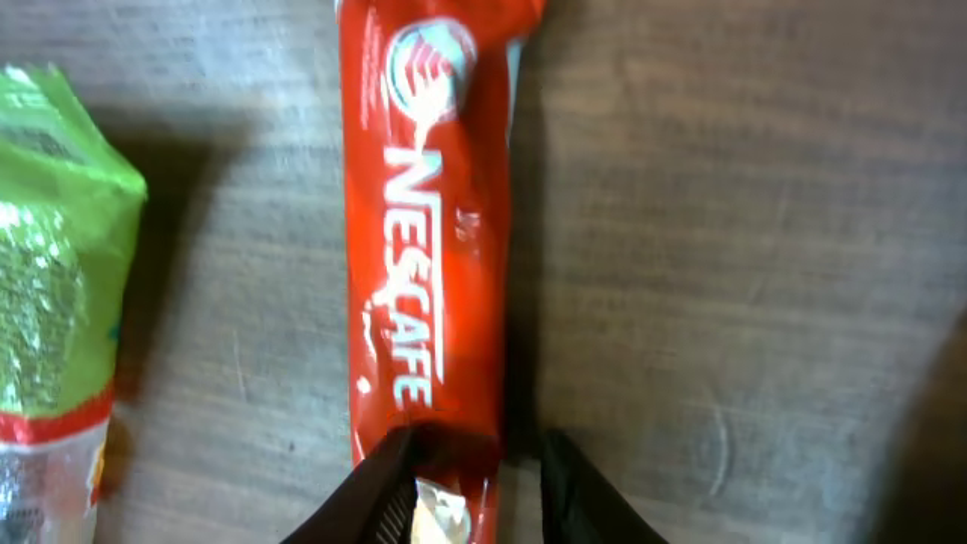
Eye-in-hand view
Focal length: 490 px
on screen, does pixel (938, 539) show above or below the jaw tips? In the picture, pixel (938, 539) is below the jaw tips.
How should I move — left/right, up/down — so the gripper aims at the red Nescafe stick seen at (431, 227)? The in-plane displacement between the gripper axis and the red Nescafe stick seen at (431, 227) amounts to 0.007 meters left and 0.045 meters up.
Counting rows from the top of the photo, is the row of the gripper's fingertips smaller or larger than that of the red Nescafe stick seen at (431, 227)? The row number is larger for the gripper's fingertips.
